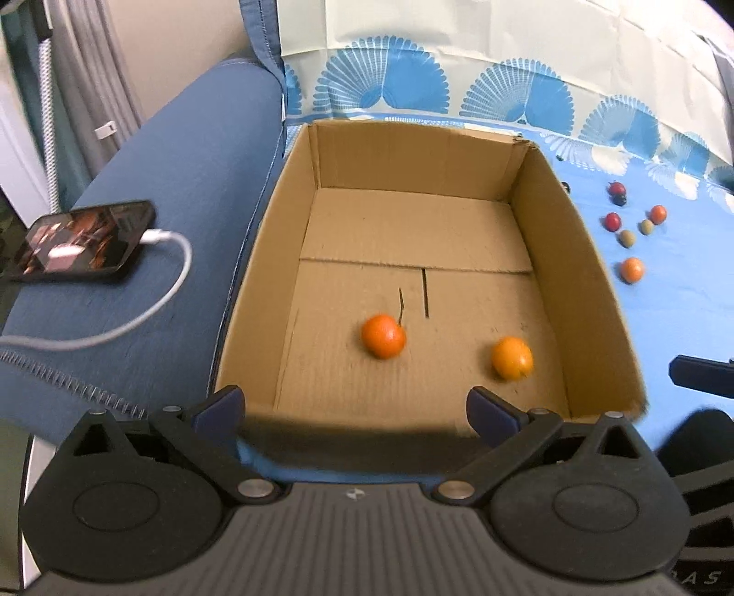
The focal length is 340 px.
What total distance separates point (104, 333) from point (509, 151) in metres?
0.447

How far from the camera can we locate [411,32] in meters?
0.473

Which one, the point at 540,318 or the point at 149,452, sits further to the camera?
the point at 540,318

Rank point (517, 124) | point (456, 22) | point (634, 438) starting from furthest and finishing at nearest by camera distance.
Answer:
point (517, 124)
point (456, 22)
point (634, 438)

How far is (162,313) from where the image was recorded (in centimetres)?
21.6

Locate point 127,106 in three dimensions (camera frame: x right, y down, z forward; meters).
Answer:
(-0.631, -0.547, 0.653)

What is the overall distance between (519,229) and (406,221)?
0.484 feet

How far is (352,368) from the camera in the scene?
0.979ft

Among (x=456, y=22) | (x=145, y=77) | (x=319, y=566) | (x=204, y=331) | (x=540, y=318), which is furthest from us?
(x=145, y=77)

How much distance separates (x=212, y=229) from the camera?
29.1 centimetres

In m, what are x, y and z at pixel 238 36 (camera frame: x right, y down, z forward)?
(-0.294, -0.663, 0.602)

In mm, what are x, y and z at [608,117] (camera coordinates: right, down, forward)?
(581, -441, 540)

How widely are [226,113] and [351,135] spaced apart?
0.179m

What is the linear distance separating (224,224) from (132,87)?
0.805 meters

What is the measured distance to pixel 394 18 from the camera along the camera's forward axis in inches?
17.83

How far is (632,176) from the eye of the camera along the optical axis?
1.730ft

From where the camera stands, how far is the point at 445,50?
1.626 feet

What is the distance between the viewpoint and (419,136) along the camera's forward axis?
366 mm

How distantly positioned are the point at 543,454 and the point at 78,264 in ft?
0.938

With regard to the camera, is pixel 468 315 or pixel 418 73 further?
pixel 418 73

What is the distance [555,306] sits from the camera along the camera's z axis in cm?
31.0

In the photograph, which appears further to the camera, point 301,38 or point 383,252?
point 301,38

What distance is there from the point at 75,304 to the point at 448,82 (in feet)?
2.221
